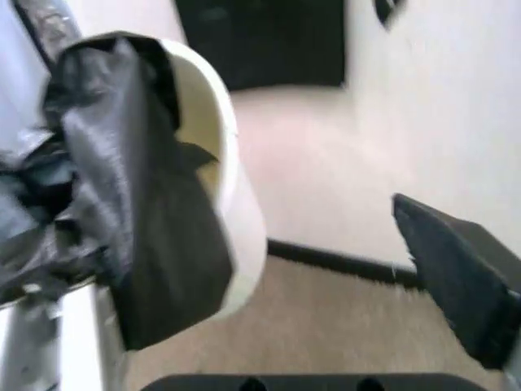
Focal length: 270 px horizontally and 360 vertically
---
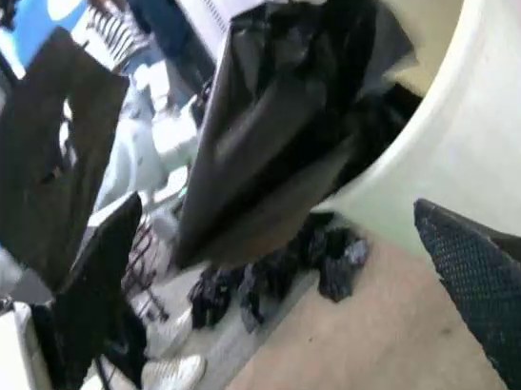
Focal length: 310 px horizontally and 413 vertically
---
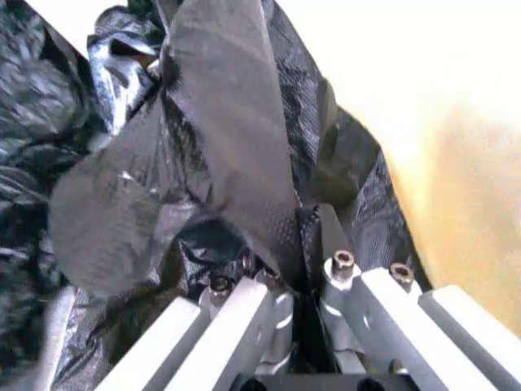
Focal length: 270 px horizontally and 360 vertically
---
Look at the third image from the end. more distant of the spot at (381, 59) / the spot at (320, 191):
The spot at (320, 191)
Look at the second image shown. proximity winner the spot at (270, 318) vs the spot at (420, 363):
The spot at (420, 363)
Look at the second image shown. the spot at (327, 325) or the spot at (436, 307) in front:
The spot at (436, 307)
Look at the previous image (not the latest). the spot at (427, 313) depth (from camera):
66 centimeters
